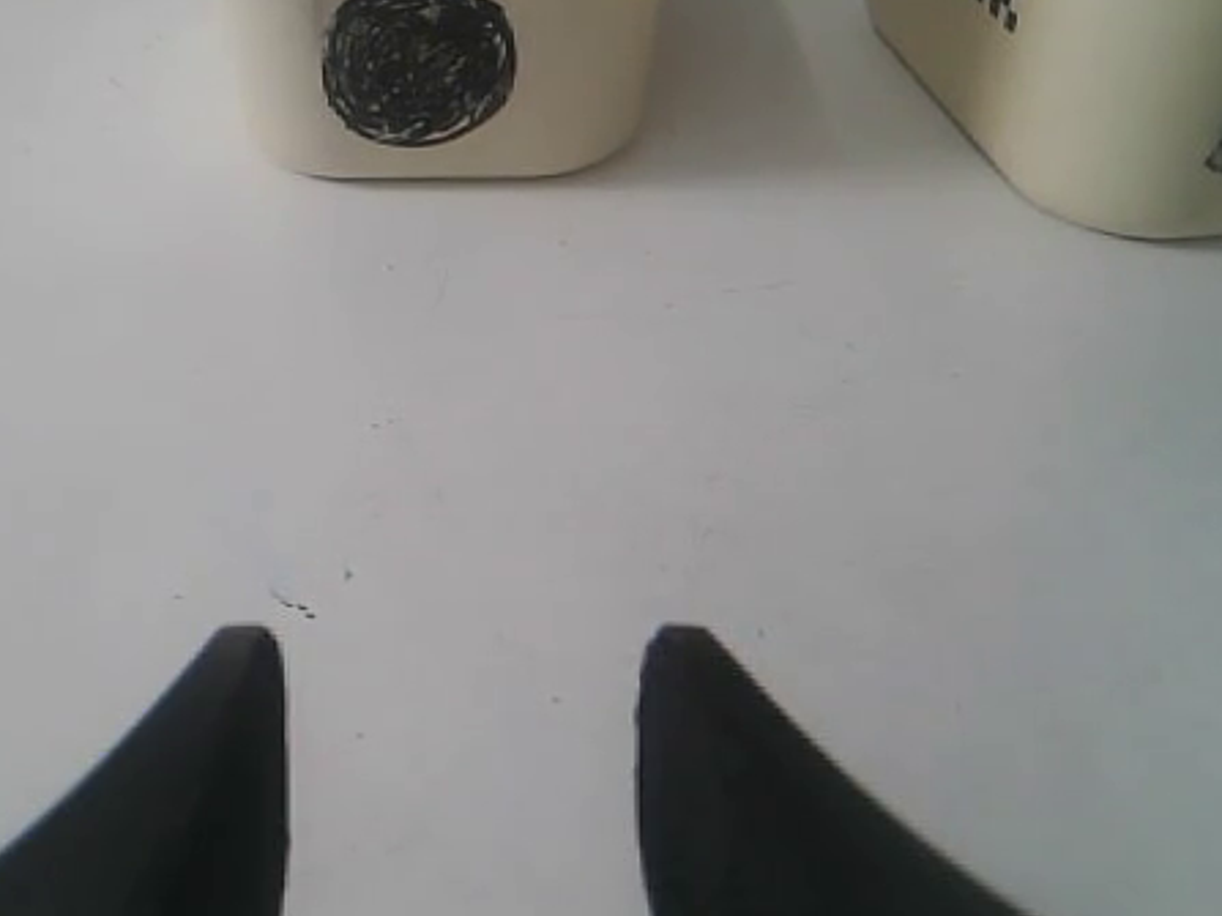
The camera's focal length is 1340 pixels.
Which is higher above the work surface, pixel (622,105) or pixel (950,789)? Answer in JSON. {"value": "pixel (622,105)"}
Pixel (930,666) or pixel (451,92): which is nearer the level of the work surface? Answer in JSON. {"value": "pixel (930,666)"}
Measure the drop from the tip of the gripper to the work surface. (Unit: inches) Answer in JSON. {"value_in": 5.9}
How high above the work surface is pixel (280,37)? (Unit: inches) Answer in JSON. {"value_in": 2.5}
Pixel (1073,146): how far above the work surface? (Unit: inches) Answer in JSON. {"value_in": 1.3}
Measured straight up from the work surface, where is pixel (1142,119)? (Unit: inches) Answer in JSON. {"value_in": 1.9}
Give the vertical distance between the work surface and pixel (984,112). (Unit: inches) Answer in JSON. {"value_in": 0.9}
